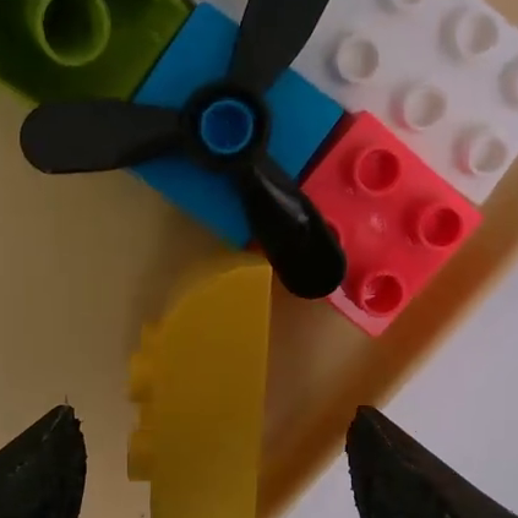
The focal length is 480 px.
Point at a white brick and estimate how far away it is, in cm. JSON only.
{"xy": [420, 54], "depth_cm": 9.4}
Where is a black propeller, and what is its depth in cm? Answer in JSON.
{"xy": [227, 127], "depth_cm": 8.1}
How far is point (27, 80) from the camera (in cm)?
8.4
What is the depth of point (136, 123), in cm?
8.1
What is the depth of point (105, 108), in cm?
8.0
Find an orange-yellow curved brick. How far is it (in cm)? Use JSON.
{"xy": [212, 415], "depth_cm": 8.5}
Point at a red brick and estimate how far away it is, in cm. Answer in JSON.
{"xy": [390, 219], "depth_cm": 9.1}
